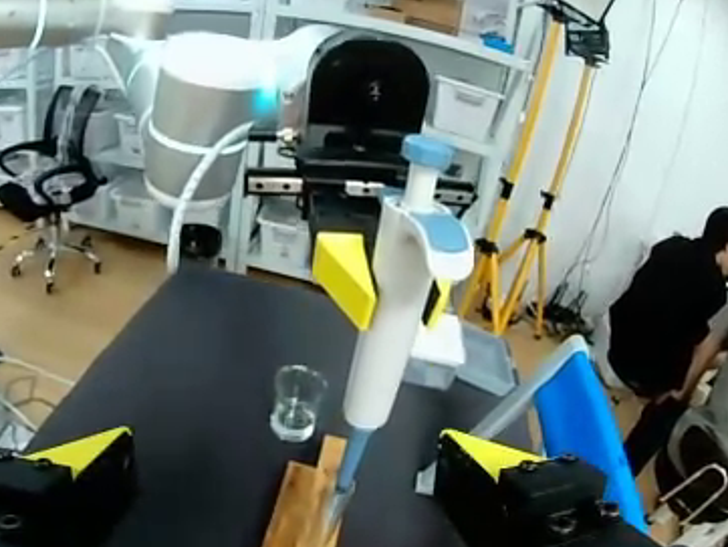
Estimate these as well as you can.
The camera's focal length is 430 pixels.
1 metre: is pixel (x=561, y=287) farther than that from the camera? Format: JSON
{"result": true}
How far off is pixel (x=289, y=5) from pixel (x=450, y=130) in meters? Format: JSON
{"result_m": 0.88}
Is it pixel (x=7, y=188) or pixel (x=591, y=255) that's closer to the camera? Format: JSON
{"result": "pixel (x=7, y=188)"}
How far from pixel (x=7, y=188) is pixel (x=561, y=287) in meters? Format: JSON
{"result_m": 3.23}
Give an estimate of the distance between pixel (x=19, y=426) and pixel (x=591, y=255). Answer in meters. Format: JSON
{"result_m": 3.02}
What's the z-distance of pixel (x=19, y=426) from the camera in meters? Format: JSON
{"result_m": 0.95}
How far away from the viewer does pixel (x=450, y=130) sit in meters? Format: JSON
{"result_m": 1.79}
How far does pixel (x=289, y=5) lie from the point of view of this shot in meters? Format: JSON
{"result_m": 1.55}
